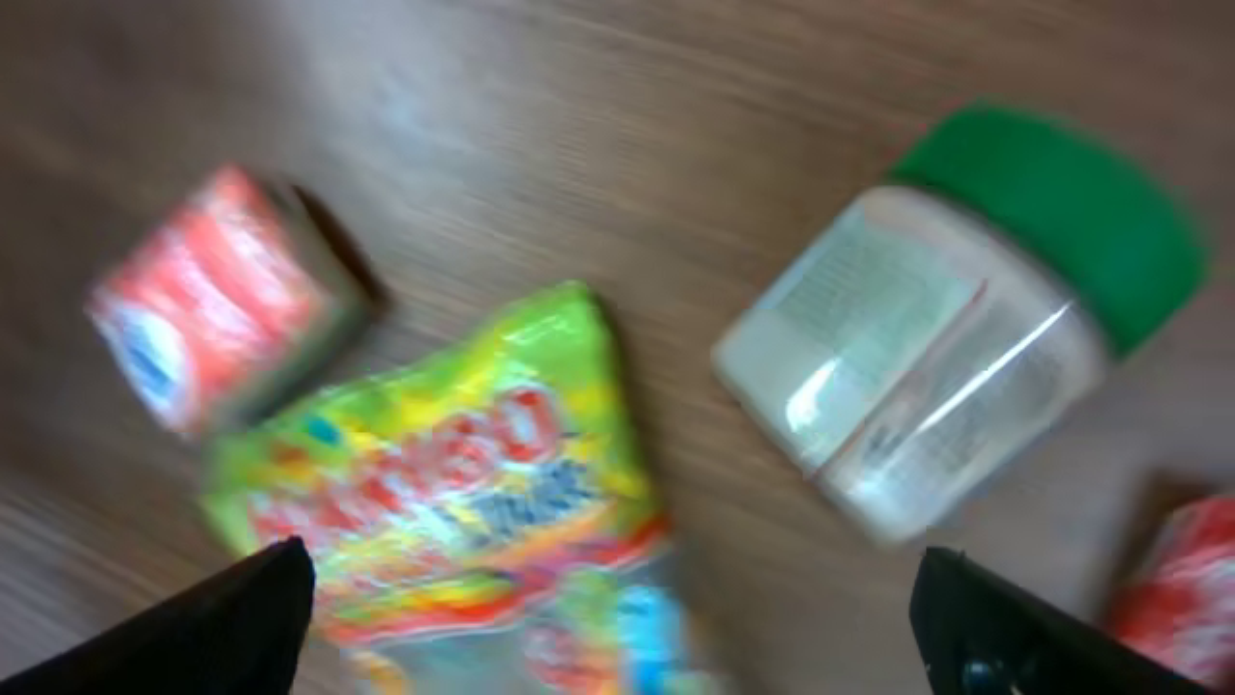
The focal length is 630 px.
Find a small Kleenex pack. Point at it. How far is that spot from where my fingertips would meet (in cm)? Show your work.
Where the fingertips would meet: pixel (610, 575), depth ≈ 9.5 cm
Small Kleenex pack: pixel (215, 319), depth ≈ 19.0 cm
Forward = object depth - fingertip depth = 19.0 - 9.5 = 9.5 cm
Right of the fingertips ≈ -12.1 cm
Down from the fingertips ≈ -4.3 cm
Distance = sqrt(forward^2 + right^2 + down^2) = sqrt(9.5^2 + (-12.1)^2 + (-4.3)^2) = 16.0 cm
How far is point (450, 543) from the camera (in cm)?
18.2
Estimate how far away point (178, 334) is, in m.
0.192
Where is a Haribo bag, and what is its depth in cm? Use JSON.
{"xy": [466, 522], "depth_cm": 18.2}
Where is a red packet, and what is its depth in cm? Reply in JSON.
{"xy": [1178, 582], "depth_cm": 17.1}
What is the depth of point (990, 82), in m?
0.178
